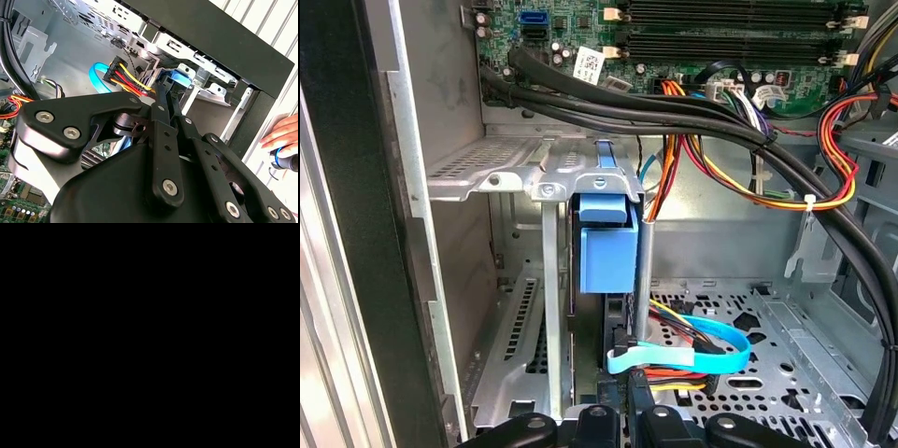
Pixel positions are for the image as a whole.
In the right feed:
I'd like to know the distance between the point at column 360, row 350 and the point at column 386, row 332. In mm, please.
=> 14 mm
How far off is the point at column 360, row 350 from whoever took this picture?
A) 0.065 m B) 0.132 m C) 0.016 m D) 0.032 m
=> B
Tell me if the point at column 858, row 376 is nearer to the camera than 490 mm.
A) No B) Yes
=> B
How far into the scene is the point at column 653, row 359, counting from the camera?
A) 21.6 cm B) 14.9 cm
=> B
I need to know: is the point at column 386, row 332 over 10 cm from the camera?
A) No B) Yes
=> B
